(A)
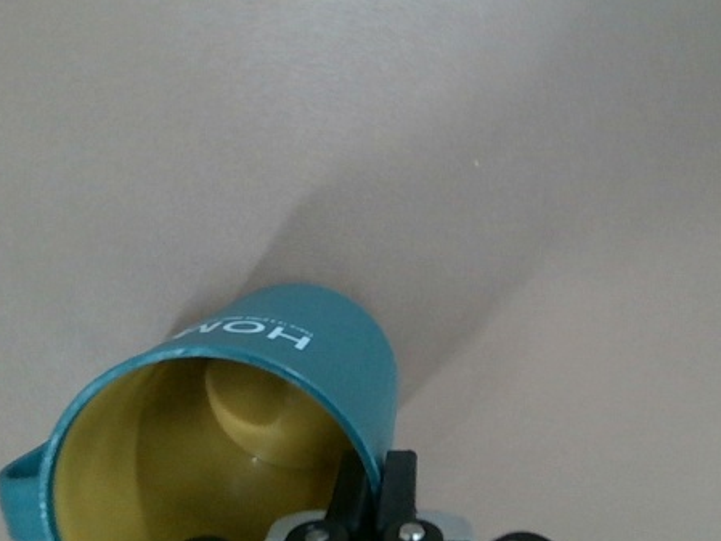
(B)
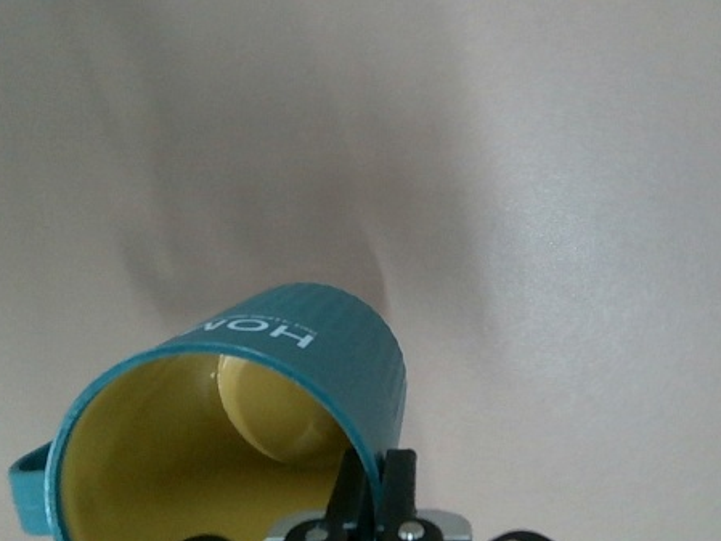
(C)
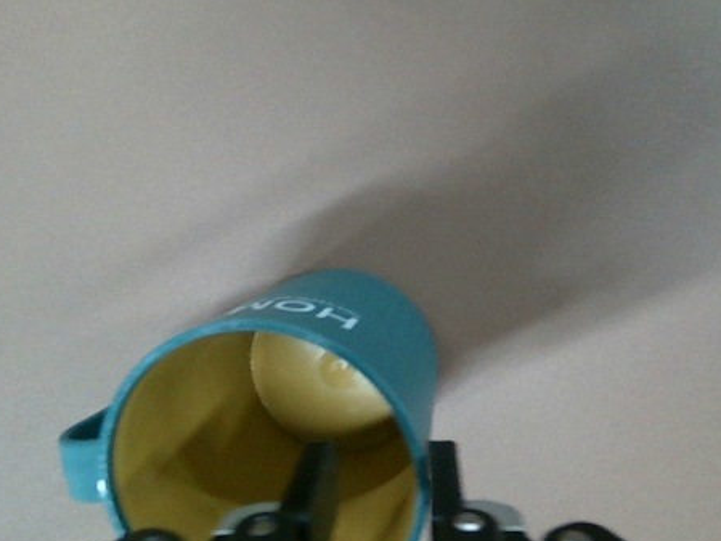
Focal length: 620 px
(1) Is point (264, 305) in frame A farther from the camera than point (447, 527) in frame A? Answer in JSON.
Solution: {"result": true}
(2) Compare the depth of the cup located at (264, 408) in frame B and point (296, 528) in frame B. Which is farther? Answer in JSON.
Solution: {"result": "cup located at (264, 408) in frame B"}
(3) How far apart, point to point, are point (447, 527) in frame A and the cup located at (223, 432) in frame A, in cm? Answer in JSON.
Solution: {"result_cm": 10.5}
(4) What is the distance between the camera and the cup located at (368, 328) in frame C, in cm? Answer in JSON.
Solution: {"result_cm": 16.8}
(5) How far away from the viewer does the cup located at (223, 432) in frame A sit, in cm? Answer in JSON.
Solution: {"result_cm": 22.5}
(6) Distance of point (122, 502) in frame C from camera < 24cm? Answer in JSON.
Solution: {"result": true}
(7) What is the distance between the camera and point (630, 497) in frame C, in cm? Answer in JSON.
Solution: {"result_cm": 23.4}
